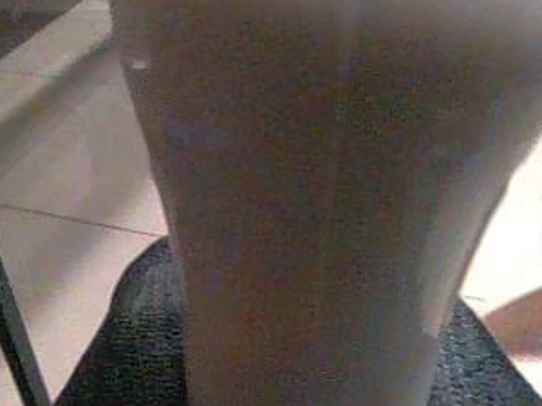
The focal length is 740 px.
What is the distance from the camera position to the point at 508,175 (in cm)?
6.8

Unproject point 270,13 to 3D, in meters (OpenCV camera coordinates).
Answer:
(0.000, -0.015, 0.058)

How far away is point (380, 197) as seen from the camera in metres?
0.062

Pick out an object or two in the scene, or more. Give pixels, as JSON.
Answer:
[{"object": "broom handle", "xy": [342, 154]}]

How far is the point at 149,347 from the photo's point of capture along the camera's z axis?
2.62 inches

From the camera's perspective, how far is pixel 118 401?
0.201 ft

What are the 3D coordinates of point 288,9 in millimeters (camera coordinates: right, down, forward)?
(1, -15, 57)

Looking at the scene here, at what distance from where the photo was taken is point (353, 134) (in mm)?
60

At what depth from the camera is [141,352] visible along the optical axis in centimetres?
6.6

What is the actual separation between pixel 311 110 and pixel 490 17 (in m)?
0.015

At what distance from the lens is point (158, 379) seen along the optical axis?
0.064 m

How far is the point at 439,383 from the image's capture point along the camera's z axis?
67mm

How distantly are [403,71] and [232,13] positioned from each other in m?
0.014
